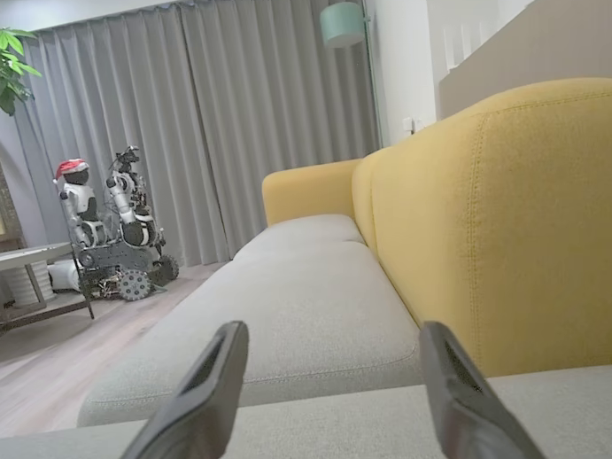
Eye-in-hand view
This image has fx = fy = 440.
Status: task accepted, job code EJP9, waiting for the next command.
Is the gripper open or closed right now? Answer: The gripper is open, with its two fingers spread wide apart.
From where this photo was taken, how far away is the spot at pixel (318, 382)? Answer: Roughly 0.60 metres from the viewpoint.
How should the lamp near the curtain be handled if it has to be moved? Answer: Hold it by its pole and keep it upright, taking care not to knock or squeeze the shade.
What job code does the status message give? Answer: The job code is EJP9.
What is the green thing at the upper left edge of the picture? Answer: It is the leaves of a plant.
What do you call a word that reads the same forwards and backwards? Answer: A palindrome
